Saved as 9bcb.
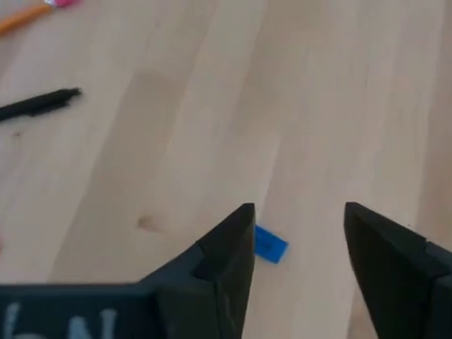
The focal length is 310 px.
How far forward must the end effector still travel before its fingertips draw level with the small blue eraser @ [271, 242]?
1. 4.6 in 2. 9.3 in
1

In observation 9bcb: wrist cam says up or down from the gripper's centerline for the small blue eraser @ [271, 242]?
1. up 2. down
2

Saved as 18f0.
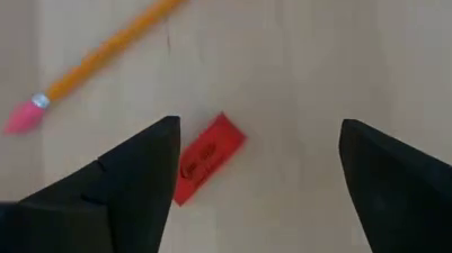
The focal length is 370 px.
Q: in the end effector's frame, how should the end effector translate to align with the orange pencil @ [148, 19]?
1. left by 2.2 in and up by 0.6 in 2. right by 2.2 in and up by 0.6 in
1

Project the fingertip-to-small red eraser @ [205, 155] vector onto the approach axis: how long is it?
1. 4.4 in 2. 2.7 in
2

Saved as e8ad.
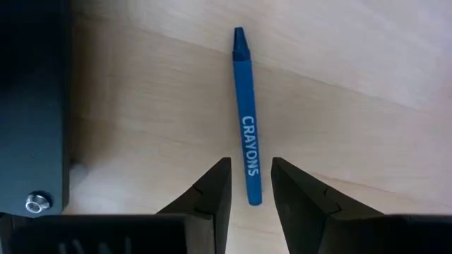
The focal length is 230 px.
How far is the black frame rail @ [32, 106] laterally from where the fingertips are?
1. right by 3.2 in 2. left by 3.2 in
2

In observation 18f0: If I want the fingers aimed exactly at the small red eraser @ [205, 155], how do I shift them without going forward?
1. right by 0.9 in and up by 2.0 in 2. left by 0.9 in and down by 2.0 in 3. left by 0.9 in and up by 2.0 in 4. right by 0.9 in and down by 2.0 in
2

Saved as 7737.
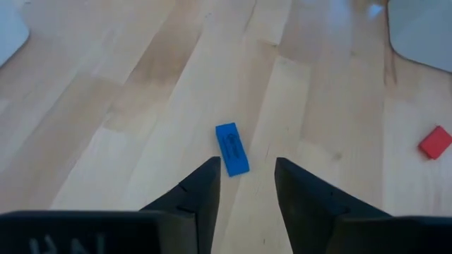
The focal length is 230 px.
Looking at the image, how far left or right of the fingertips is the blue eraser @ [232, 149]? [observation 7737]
left by 0.3 in

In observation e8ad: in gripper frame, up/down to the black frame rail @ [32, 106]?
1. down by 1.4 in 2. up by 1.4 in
2

